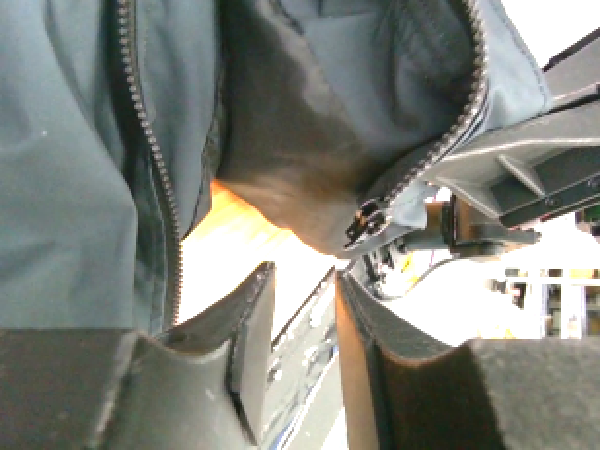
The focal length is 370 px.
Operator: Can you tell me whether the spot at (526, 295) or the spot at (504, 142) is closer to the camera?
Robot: Between the spot at (526, 295) and the spot at (504, 142), the one closer to the camera is the spot at (504, 142).
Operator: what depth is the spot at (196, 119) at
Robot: The spot at (196, 119) is at a depth of 18.2 centimeters.
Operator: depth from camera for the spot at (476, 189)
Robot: The camera is separated from the spot at (476, 189) by 17.7 centimeters.
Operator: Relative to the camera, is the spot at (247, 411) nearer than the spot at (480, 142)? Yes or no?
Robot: yes
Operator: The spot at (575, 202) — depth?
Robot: The spot at (575, 202) has a depth from the camera of 17.1 centimeters.
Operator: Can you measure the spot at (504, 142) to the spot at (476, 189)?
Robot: A string stretched from the spot at (504, 142) to the spot at (476, 189) would measure 4.4 centimeters.
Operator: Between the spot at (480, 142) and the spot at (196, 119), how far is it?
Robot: The direct distance between the spot at (196, 119) and the spot at (480, 142) works out to 13.0 centimeters.
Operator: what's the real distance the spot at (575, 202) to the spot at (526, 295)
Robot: The straight-line distance between the spot at (575, 202) and the spot at (526, 295) is 362.4 centimeters.
